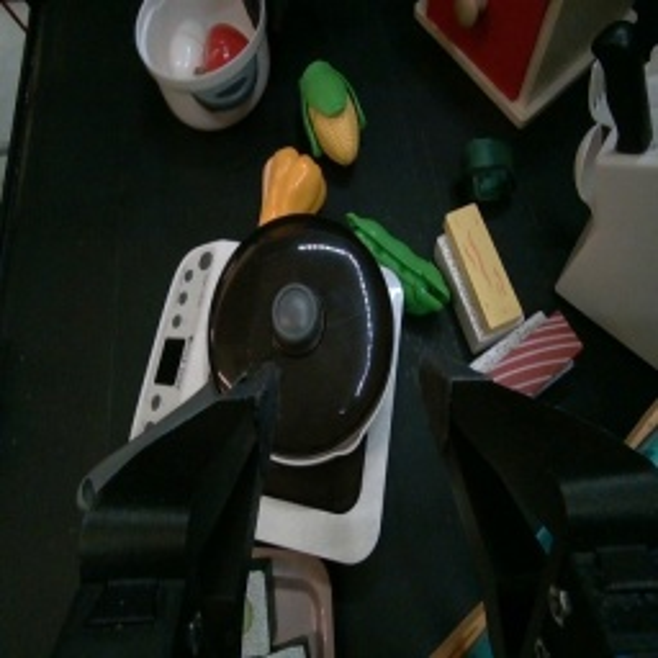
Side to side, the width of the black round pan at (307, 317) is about 10.6cm.
